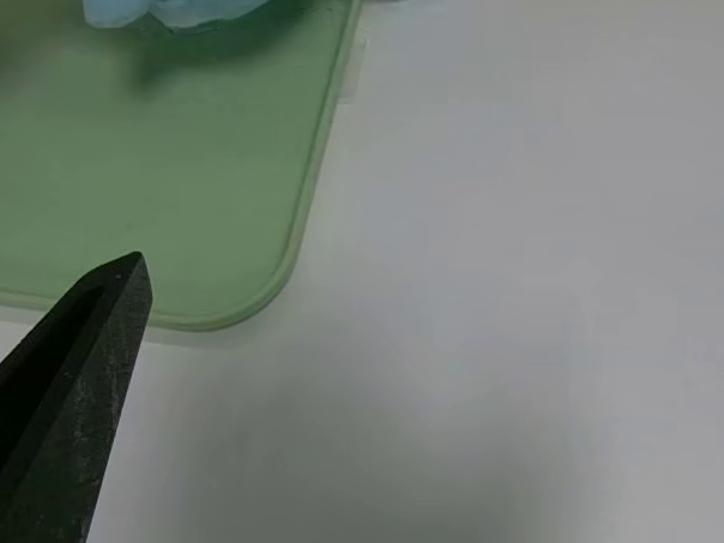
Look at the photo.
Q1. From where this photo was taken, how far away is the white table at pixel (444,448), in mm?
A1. 248 millimeters

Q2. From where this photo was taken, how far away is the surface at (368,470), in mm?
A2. 248 millimeters

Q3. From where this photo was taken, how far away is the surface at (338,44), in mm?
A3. 327 millimeters

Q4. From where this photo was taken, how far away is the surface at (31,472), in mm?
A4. 74 millimeters

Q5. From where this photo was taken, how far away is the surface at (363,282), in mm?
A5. 279 millimeters

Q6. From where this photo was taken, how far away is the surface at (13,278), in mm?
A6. 295 millimeters

